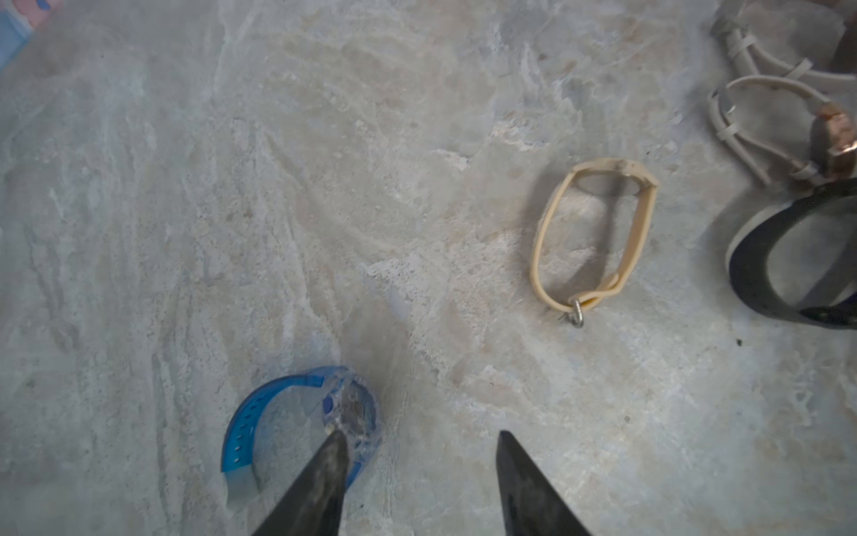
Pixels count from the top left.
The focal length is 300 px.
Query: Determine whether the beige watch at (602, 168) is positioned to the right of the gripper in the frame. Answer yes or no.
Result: Yes
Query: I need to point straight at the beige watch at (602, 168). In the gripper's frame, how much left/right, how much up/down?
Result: Right 9 centimetres, up 7 centimetres
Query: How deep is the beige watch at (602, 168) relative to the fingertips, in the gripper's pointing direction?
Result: 9 centimetres
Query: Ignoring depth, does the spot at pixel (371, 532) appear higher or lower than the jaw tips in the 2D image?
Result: Lower
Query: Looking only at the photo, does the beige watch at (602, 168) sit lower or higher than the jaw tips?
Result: Higher
